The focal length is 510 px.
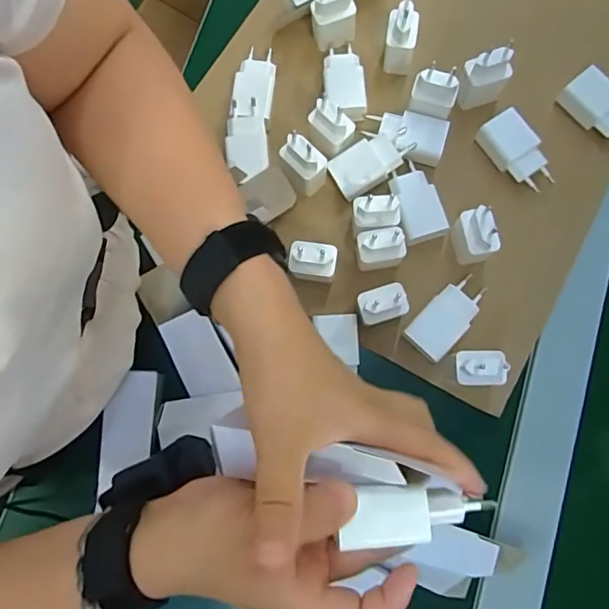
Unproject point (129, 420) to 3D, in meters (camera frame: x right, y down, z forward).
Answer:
(-0.151, 0.098, 0.452)

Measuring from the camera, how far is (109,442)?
0.438m

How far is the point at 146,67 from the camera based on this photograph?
0.907ft

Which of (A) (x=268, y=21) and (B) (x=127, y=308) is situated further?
(A) (x=268, y=21)

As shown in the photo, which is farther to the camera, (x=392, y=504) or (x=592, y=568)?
(x=592, y=568)

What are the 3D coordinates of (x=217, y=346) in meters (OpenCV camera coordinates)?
(-0.071, 0.032, 0.426)

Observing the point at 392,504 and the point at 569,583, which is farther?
the point at 569,583

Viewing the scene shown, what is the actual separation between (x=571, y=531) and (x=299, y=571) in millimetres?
659

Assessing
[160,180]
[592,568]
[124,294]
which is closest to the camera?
[160,180]

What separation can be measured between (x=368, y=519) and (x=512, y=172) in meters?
0.348

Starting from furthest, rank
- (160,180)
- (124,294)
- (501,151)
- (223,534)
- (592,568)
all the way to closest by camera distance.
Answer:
(592,568)
(501,151)
(124,294)
(160,180)
(223,534)

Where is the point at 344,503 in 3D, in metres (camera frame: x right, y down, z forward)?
(0.019, 0.091, 0.242)

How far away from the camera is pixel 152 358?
1.447 ft

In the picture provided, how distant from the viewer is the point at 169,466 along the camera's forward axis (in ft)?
1.034

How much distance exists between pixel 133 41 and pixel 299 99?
0.755 feet

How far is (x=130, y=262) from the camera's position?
39.4cm

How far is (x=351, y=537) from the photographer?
0.244 meters

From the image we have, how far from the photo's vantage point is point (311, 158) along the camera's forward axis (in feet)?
1.380

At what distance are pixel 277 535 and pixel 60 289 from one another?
155 millimetres

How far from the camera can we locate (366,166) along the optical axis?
450mm

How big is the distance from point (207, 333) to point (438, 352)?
196 millimetres

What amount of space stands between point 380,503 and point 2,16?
255 mm

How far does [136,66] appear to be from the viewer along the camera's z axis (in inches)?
10.82
